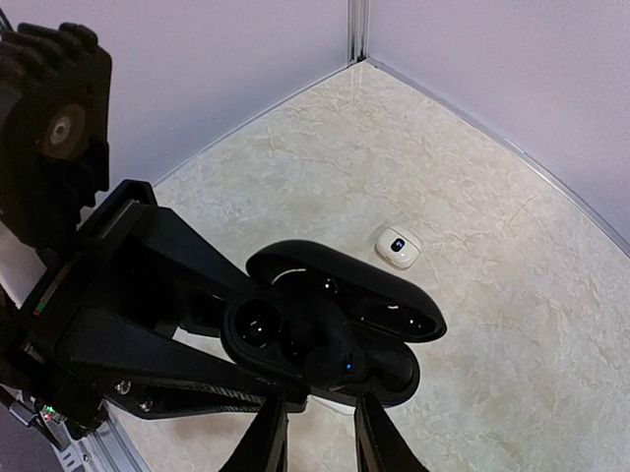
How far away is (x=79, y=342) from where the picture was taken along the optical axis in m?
0.079

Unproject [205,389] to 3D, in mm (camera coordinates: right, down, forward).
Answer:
(-35, 49, 93)

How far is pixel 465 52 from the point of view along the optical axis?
479 millimetres

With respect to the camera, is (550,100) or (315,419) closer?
(315,419)

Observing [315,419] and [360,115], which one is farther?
[360,115]

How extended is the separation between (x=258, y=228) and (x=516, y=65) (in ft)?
1.550

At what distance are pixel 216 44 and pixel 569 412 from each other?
718mm

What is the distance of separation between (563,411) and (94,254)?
0.483 meters

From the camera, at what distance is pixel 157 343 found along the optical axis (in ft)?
0.294

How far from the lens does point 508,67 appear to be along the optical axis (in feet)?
1.421

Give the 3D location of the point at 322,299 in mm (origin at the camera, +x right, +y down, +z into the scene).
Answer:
(2, 18, 93)

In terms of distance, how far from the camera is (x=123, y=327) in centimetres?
8.8

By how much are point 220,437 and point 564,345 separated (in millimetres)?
439

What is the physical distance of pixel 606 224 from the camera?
0.425 meters

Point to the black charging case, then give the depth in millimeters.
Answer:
(394, 315), 99 millimeters

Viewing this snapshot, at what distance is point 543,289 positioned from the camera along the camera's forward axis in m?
0.379

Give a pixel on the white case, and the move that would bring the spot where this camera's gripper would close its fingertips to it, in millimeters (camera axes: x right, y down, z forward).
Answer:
(399,247), offset (99, -37, 306)

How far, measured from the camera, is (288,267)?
0.313ft

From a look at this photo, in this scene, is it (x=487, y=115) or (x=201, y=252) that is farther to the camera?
(x=487, y=115)
